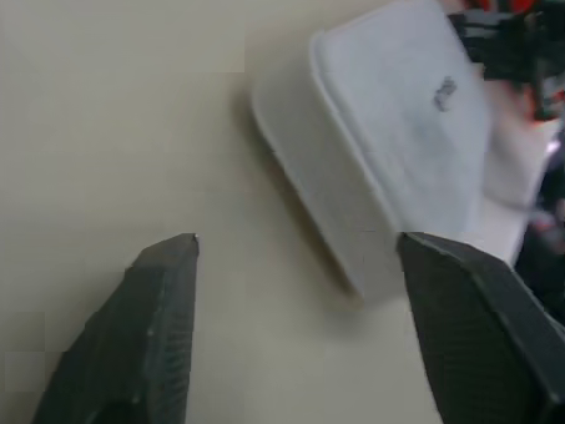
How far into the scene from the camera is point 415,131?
6.88 inches

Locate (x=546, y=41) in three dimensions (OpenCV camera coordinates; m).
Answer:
(0.170, -0.110, 0.329)

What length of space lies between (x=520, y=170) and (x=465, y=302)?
1.082 ft

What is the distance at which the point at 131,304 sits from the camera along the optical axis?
6.8cm

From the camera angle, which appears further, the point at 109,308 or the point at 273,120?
the point at 273,120

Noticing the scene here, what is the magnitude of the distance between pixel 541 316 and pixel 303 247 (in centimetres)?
9.2

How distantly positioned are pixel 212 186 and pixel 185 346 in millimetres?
62

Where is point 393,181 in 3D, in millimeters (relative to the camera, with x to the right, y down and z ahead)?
(33, -9, 149)

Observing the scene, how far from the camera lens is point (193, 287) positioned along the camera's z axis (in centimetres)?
9.2

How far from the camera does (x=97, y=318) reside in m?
0.066

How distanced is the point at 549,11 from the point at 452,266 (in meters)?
0.318

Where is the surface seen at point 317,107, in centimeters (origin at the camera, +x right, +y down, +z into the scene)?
(1.0, -3.0, 14.1)

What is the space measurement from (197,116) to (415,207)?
0.071 m

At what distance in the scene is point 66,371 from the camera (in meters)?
0.060

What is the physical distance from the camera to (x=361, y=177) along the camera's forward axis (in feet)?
0.471

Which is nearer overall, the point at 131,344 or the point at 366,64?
the point at 131,344

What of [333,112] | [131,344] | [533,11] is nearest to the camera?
[131,344]

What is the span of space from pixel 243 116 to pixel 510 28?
27.3 cm

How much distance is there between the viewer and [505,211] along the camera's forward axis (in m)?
0.321

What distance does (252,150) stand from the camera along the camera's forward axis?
0.499 feet

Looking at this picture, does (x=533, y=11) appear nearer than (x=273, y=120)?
No

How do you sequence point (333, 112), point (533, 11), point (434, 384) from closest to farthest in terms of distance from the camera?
point (434, 384)
point (333, 112)
point (533, 11)

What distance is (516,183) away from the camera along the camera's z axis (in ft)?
1.163
